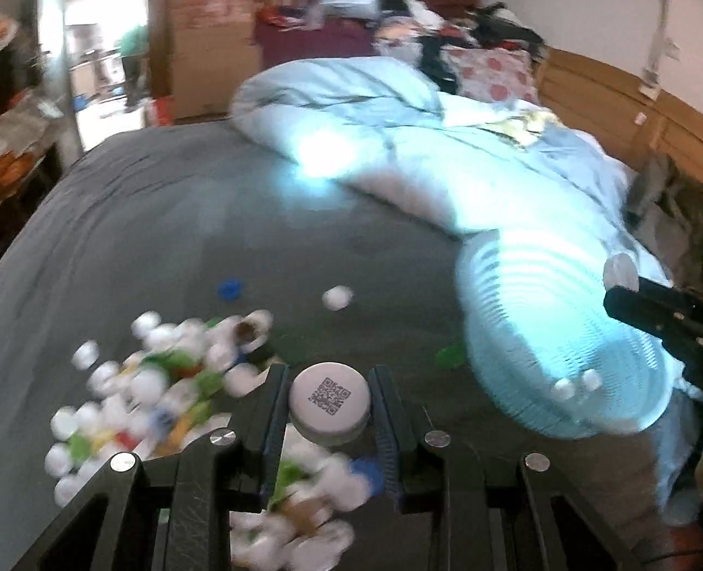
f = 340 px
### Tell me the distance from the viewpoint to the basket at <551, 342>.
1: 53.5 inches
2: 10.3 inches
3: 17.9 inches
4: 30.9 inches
3

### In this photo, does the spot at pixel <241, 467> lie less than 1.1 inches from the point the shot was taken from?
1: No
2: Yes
1

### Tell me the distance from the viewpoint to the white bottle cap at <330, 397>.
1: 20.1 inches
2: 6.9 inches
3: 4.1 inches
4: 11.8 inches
3

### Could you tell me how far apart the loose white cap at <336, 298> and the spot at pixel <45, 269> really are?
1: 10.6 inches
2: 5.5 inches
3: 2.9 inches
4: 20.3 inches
4

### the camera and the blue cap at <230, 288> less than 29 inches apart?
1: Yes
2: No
1

